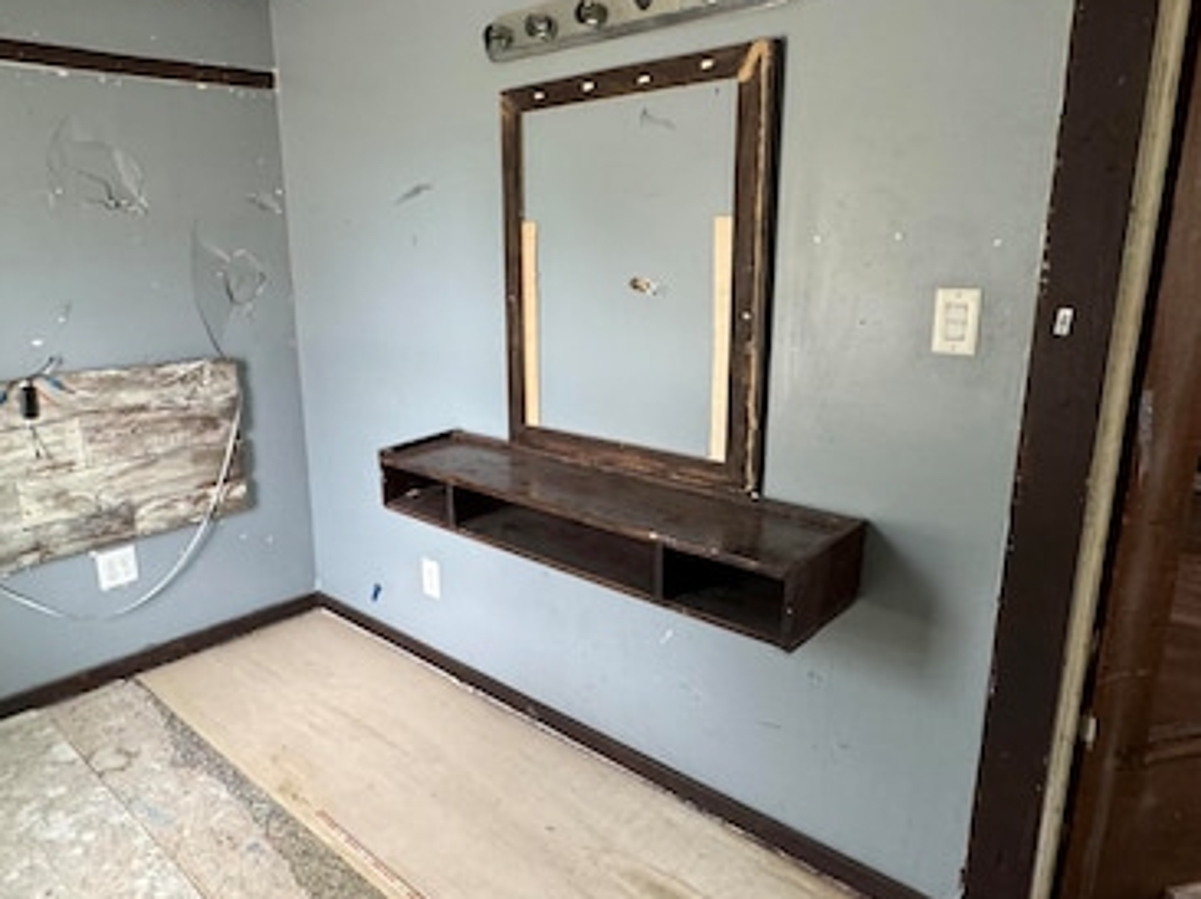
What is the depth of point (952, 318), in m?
1.448
